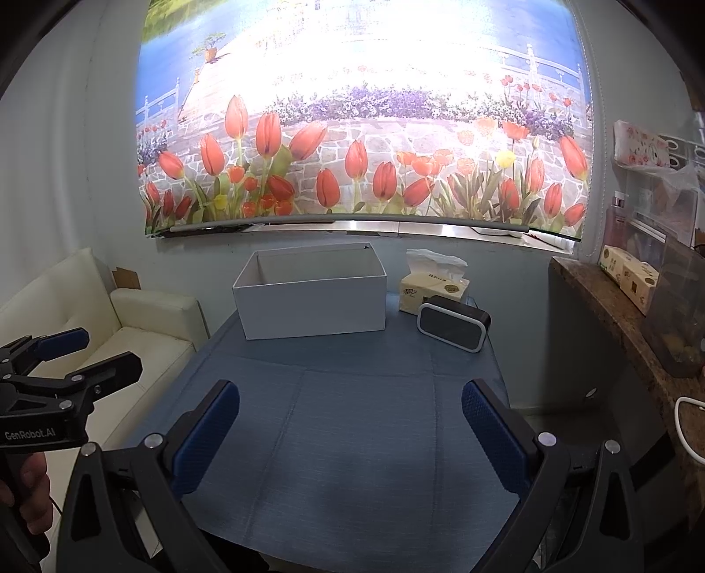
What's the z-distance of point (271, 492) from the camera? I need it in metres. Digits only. 0.253
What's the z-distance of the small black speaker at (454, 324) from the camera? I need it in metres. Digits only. 0.464
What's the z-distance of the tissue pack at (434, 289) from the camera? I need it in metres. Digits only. 0.522
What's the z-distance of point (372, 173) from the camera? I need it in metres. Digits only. 0.596
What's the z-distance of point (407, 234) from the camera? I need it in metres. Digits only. 0.692
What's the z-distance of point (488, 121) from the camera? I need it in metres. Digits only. 0.470
